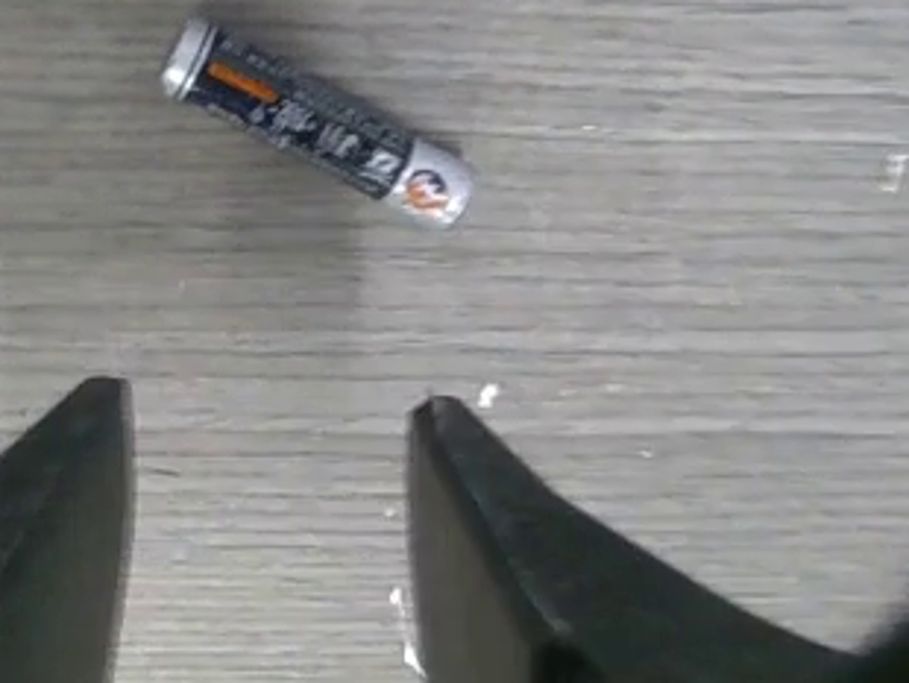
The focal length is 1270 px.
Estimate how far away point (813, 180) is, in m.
0.172
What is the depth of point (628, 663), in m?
0.068
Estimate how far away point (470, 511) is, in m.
0.102
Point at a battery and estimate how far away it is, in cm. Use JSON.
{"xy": [227, 77], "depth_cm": 15.8}
